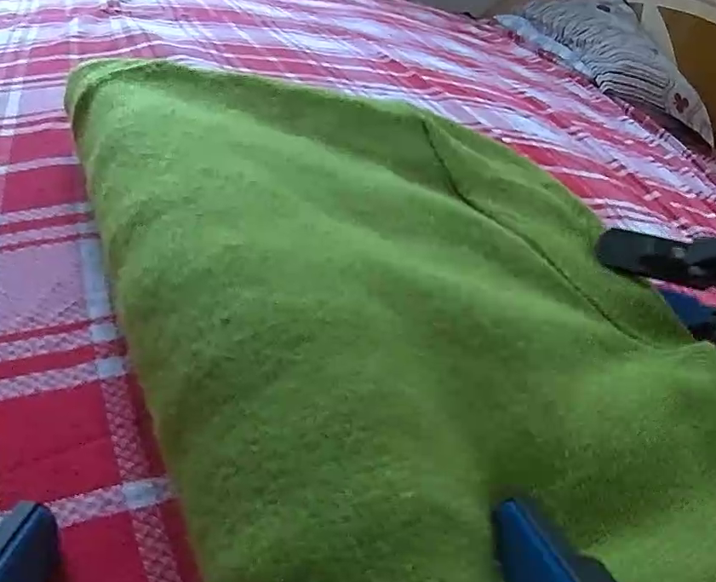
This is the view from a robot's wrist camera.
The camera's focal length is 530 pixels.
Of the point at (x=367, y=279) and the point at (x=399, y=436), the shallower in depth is the point at (x=399, y=436).
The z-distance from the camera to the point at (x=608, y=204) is 0.384 m.
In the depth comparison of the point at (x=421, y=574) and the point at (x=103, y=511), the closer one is the point at (x=421, y=574).
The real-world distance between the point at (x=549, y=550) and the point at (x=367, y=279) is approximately 0.072 m.
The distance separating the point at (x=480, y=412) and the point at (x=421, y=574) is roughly 0.047 m.
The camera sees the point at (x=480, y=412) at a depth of 0.118 m.
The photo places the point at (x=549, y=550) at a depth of 0.086 m.
